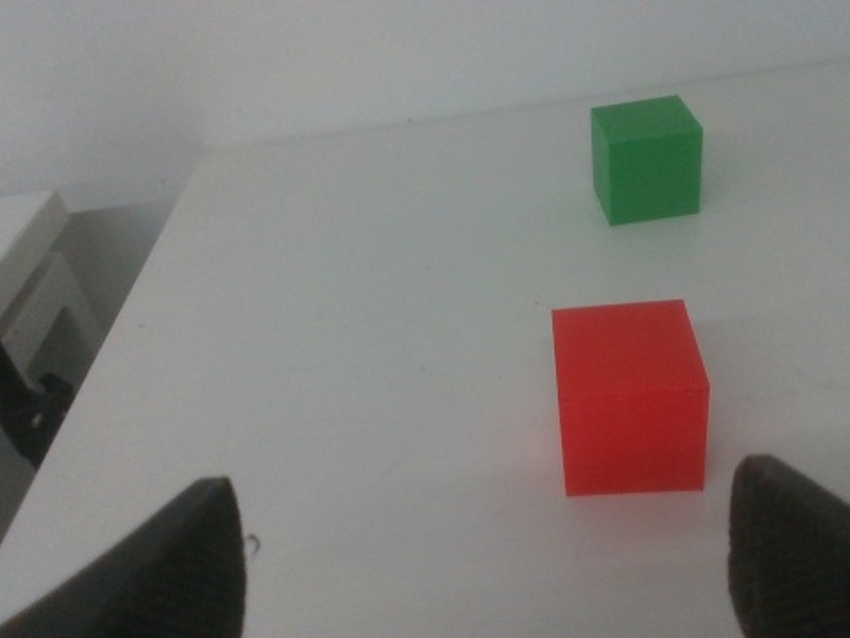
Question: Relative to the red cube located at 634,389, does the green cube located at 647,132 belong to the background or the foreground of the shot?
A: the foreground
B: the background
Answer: B

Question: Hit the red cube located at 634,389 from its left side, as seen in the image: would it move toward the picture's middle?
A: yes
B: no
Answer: B

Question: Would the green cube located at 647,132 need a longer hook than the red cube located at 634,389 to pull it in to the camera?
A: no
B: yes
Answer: B

